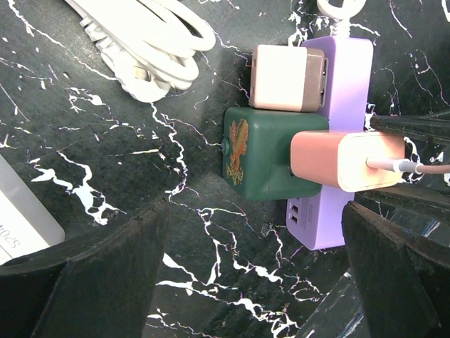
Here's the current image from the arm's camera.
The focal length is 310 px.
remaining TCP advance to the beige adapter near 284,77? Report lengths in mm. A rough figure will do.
90 millimeters

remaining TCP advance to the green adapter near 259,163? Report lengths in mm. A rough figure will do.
40 millimeters

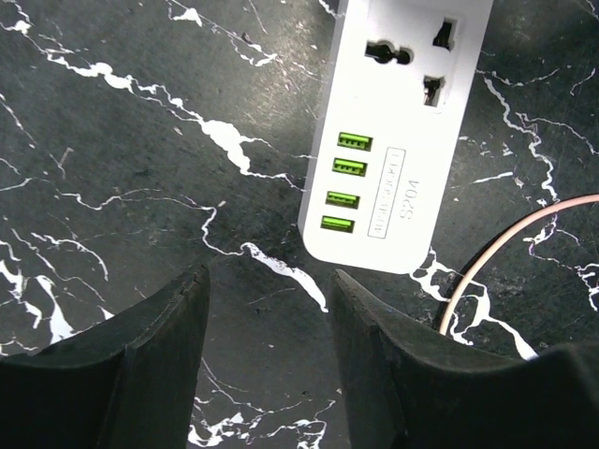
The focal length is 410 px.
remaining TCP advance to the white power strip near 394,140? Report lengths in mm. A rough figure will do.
36 millimeters

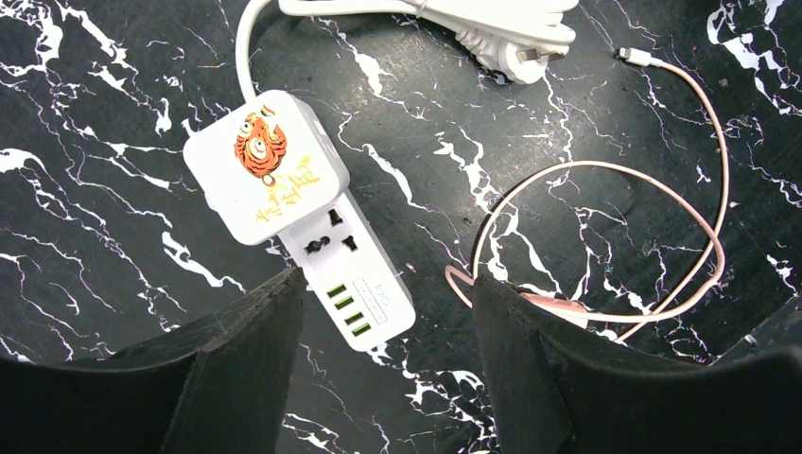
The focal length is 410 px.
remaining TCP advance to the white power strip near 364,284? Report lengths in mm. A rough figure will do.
58 millimeters

